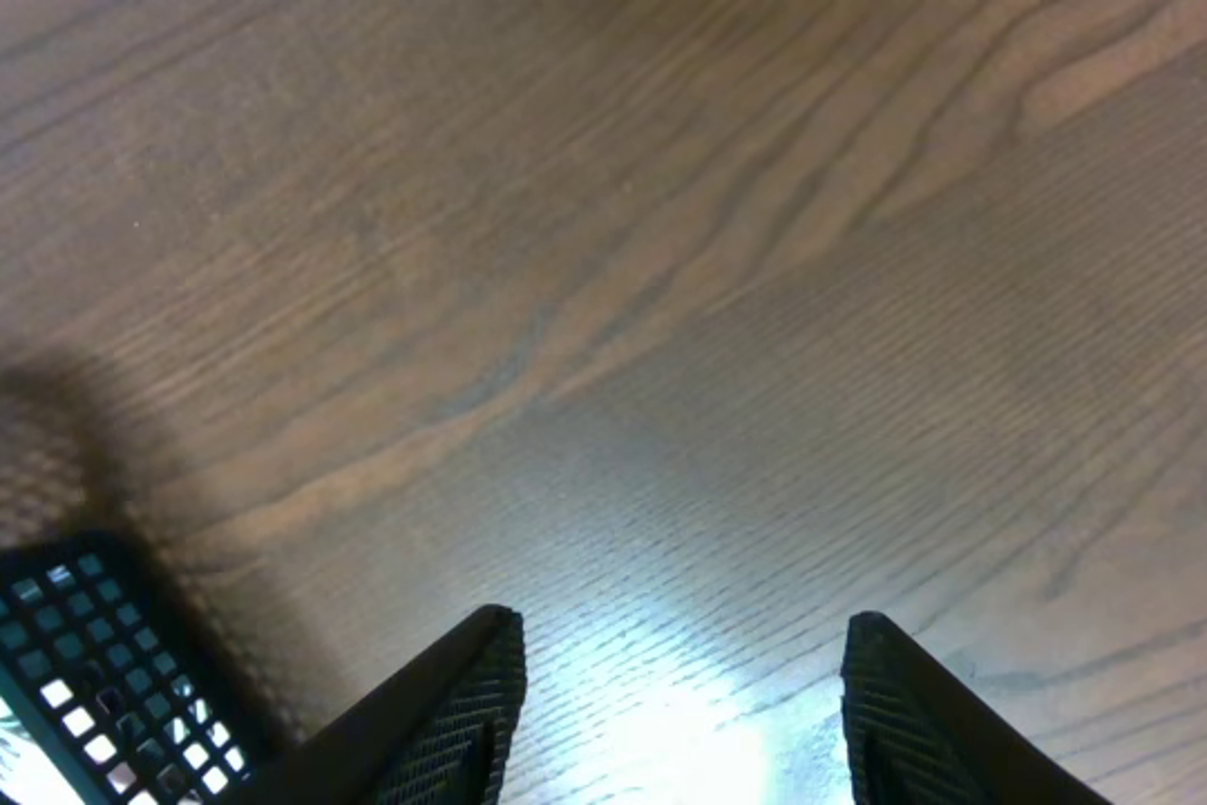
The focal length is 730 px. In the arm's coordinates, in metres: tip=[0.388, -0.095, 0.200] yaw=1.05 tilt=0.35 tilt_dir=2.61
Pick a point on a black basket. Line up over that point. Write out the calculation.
Black basket: pixel (92, 656)
Spot straight below the gripper: (679, 445)
Offset right in the image ≈ -0.217 m
Offset up in the image ≈ -0.075 m
Image right, in the arm's axes = (cos(yaw), sin(yaw)) = (cos(1.05), sin(1.05)) = (0.498, 0.867)
Image up, in the arm's axes = (-sin(yaw), cos(yaw)) = (-0.867, 0.498)
Move = offset right × image right + offset up × image up = -0.217 × (0.498, 0.867) + (-0.075) × (-0.867, 0.498) = (-0.043, -0.225) m
New position = tip + move = (0.388, -0.095) + (-0.043, -0.225) = (0.345, -0.320) m
Distance to move = √((-0.043)² + (-0.225)²) = 0.229 m
Already lined up (within 0.02 m)? 0.229 ≥ 0.02, so no
